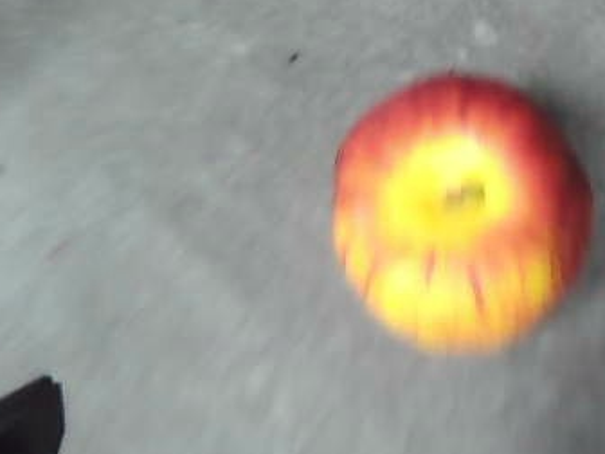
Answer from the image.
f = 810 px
Depth comparison of pixel [193, 58] and pixel [386, 335]: the farther is pixel [193, 58].
Out of pixel [98, 303] and pixel [411, 400], closest to the camera is pixel [411, 400].
The z-distance from the camera to pixel [148, 42] is 31.5cm.
The Euclidean distance from pixel [386, 335] to pixel [411, 400] measures 2.2cm.
The distance between the camera and pixel [449, 99] comes out to 21.1cm.
The image puts pixel [582, 40] at a depth of 26.7cm.
The Euclidean distance from pixel [98, 303] to pixel [148, 42] measures 10.1cm.
The 3D distance between pixel [193, 58] and pixel [582, 40] comes to 14.1cm.
